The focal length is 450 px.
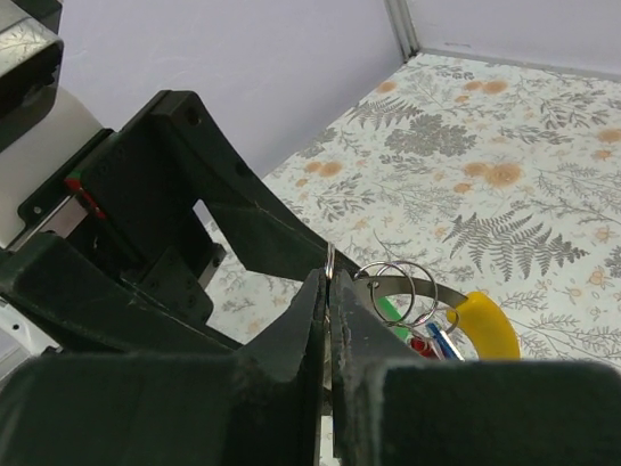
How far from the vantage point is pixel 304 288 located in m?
0.125

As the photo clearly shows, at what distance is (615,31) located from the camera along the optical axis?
0.596 m

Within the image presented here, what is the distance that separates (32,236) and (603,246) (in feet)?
1.642

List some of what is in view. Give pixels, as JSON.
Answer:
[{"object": "yellow tag", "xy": [482, 325]}]

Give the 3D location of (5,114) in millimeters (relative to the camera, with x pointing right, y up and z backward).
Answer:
(-94, 36, -140)

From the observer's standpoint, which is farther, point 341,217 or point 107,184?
point 341,217

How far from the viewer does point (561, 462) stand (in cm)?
2.9

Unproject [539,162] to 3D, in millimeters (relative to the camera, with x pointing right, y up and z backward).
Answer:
(300, 93, -566)

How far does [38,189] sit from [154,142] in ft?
0.152

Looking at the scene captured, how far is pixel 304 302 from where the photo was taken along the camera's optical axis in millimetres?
112

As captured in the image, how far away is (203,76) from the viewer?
2.476 ft

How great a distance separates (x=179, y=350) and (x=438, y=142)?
0.600 meters

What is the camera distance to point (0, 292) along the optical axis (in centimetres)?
13.3

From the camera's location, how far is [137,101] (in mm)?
716

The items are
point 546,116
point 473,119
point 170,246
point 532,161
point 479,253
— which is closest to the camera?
point 170,246

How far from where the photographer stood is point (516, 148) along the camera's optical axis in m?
0.599

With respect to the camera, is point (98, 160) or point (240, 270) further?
point (240, 270)

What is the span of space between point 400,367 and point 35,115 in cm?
16.8
